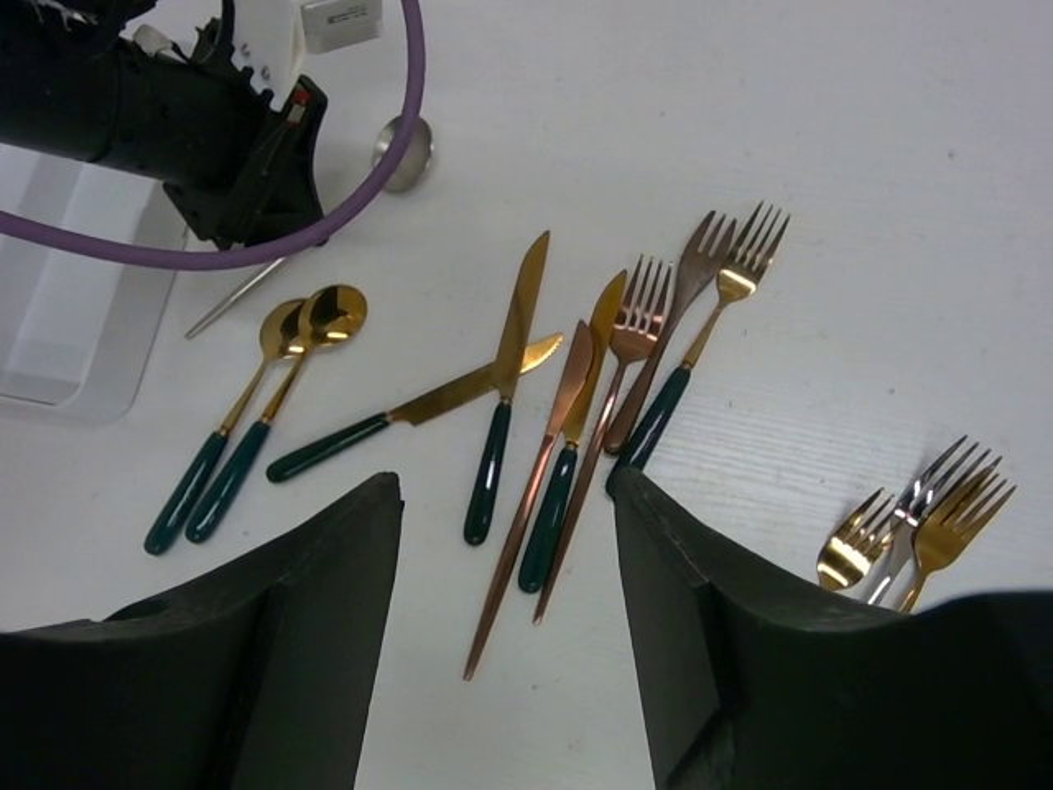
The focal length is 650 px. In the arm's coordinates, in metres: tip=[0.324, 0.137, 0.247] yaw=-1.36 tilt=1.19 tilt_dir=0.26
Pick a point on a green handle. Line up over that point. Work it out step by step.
Green handle: pixel (547, 534)
Spot straight below the gripper: (581, 557)
Error right in the image ≈ -0.018 m
Error up in the image ≈ 0.012 m
Image right, in the arm's axes = (cos(yaw), sin(yaw)) = (cos(-1.36), sin(-1.36)) = (0.209, -0.978)
Image up, in the arm's axes = (-sin(yaw), cos(yaw)) = (0.978, 0.209)
Move = error right × image right + error up × image up = -0.018 × (0.209, -0.978) + 0.012 × (0.978, 0.209) = (0.008, 0.020) m
Target = tip + move = (0.324, 0.137) + (0.008, 0.020) = (0.332, 0.157) m
Length of the move = √(0.008² + 0.020²) = 0.022 m
Lined up to begin with (within 0.02 m)? 0.022 ≥ 0.02, so no
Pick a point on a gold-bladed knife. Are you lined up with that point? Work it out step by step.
Gold-bladed knife: pixel (528, 287)
Spot straight below the gripper: (581, 557)
Error right in the image ≈ -0.025 m
Error up in the image ≈ 0.163 m
Image right, in the arm's axes = (cos(yaw), sin(yaw)) = (cos(-1.36), sin(-1.36)) = (0.209, -0.978)
Image up, in the arm's axes = (-sin(yaw), cos(yaw)) = (0.978, 0.209)
Move = error right × image right + error up × image up = -0.025 × (0.209, -0.978) + 0.163 × (0.978, 0.209) = (0.154, 0.059) m
Target = tip + move = (0.324, 0.137) + (0.154, 0.059) = (0.478, 0.196) m
Length of the move = √(0.154² + 0.059²) = 0.165 m
Lined up (within 0.02 m)? 0.165 ≥ 0.02, so no
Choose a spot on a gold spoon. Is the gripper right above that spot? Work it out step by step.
Gold spoon: pixel (334, 313)
Spot straight below the gripper: (581, 557)
Error right in the image ≈ -0.151 m
Error up in the image ≈ 0.154 m
Image right, in the arm's axes = (cos(yaw), sin(yaw)) = (cos(-1.36), sin(-1.36)) = (0.209, -0.978)
Image up, in the arm's axes = (-sin(yaw), cos(yaw)) = (0.978, 0.209)
Move = error right × image right + error up × image up = -0.151 × (0.209, -0.978) + 0.154 × (0.978, 0.209) = (0.119, 0.180) m
Target = tip + move = (0.324, 0.137) + (0.119, 0.180) = (0.443, 0.317) m
Length of the move = √(0.119² + 0.180²) = 0.216 m
Lined up (within 0.02 m)? 0.216 ≥ 0.02, so no
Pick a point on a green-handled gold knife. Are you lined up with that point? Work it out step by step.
Green-handled gold knife: pixel (473, 385)
Spot straight below the gripper: (581, 557)
Error right in the image ≈ -0.061 m
Error up in the image ≈ 0.101 m
Image right, in the arm's axes = (cos(yaw), sin(yaw)) = (cos(-1.36), sin(-1.36)) = (0.209, -0.978)
Image up, in the arm's axes = (-sin(yaw), cos(yaw)) = (0.978, 0.209)
Move = error right × image right + error up × image up = -0.061 × (0.209, -0.978) + 0.101 × (0.978, 0.209) = (0.086, 0.081) m
Target = tip + move = (0.324, 0.137) + (0.086, 0.081) = (0.410, 0.218) m
Length of the move = √(0.086² + 0.081²) = 0.118 m
Lined up (within 0.02 m)? 0.118 ≥ 0.02, so no
